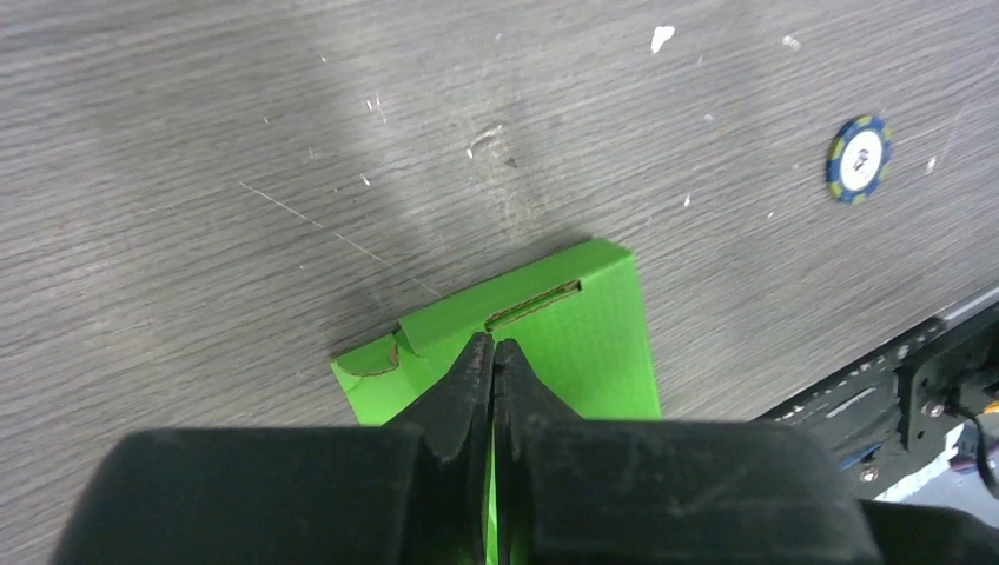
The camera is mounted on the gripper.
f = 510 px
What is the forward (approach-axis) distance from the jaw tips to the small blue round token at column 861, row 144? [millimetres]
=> 117 millimetres
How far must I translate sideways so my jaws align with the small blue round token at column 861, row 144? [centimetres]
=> right: 16.9 centimetres
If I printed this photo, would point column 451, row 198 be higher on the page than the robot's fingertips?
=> yes
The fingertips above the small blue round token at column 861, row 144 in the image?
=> no
